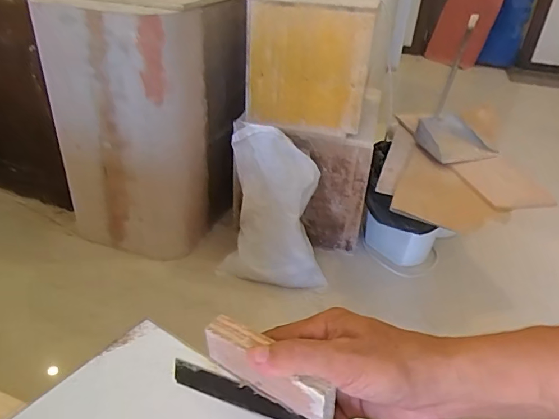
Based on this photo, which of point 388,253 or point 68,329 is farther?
point 388,253

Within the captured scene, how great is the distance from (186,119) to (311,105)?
41.5cm

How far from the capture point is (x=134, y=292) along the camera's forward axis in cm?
146.6

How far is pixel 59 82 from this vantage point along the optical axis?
122.4 cm

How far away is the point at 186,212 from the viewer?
5.366 ft

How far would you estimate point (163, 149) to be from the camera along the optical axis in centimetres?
146.2

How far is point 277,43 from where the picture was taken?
4.452ft

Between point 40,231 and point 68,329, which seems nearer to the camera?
point 68,329

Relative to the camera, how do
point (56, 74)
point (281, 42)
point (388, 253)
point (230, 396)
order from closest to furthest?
1. point (230, 396)
2. point (56, 74)
3. point (281, 42)
4. point (388, 253)

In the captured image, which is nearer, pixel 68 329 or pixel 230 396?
pixel 230 396

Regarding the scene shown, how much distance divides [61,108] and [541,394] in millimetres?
1326

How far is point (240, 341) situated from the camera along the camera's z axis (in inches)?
11.38

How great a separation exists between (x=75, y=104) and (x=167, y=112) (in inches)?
10.33

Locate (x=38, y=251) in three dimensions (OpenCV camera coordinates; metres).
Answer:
(-0.858, 0.148, 1.576)

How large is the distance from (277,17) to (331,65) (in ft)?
0.796

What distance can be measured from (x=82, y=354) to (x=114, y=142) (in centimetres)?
64.6

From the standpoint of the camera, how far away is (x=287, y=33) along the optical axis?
1348 mm

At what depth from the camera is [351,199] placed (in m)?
1.596

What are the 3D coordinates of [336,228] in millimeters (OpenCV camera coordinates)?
(213, 69, 1680)

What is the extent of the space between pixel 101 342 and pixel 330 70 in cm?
111.6

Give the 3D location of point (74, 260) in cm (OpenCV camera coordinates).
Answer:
(-71.0, 17.7, 153.6)

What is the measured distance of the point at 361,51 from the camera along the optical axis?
1448 mm

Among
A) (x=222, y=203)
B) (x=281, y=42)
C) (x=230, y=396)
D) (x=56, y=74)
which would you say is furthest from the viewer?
(x=222, y=203)
